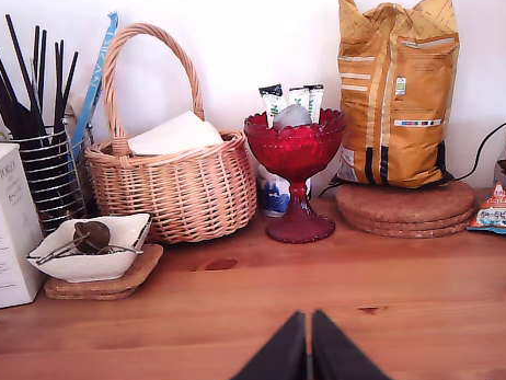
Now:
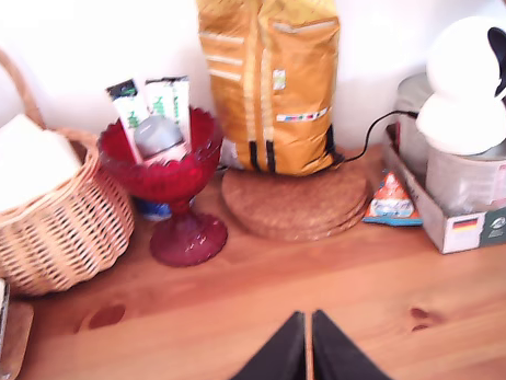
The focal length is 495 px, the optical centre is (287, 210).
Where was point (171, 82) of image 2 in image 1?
[309, 89]
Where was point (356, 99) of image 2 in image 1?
[470, 135]
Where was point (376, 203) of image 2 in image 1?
[482, 212]
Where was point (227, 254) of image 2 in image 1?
[332, 239]
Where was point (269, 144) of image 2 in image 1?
[385, 149]
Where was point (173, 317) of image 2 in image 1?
[278, 270]
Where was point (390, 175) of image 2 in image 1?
[498, 186]
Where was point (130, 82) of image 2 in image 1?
[278, 86]
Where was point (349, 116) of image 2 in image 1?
[462, 152]
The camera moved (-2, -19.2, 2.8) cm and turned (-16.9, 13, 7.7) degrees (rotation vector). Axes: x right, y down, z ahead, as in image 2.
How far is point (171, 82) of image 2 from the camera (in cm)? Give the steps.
Match in image 1: (309, 89)
Lens distortion: small
With the camera's turn undone = (309, 89) rotated by (16.9, -13, -7.7) degrees = (160, -82)
Disparity in y = -82 - 82 = -164 px
Pixels from centre = -82 - 210 = -292 px
Depth = (focal length · move down - pixels from centre · move ahead) / disparity = (495 · (-19.2) - (-292) · 2.8) / (-164) = (-9504 - (-817.6)) / (-164) = -8686.4 / (-164) = 53.0 cm
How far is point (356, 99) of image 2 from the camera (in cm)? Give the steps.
Match in image 1: (470, 135)
Lens distortion: small
With the camera's turn undone = (470, 135) rotated by (16.9, -13, -7.7) degrees = (339, -36)
Disparity in y = -36 - 99 = -135 px
Pixels from centre = -36 - 210 = -246 px
Depth = (focal length · move down - pixels from centre · move ahead) / disparity = (495 · (-19.2) - (-246) · 2.8) / (-135) = (-9504 - (-688.8)) / (-135) = -8815.2 / (-135) = 65.3 cm
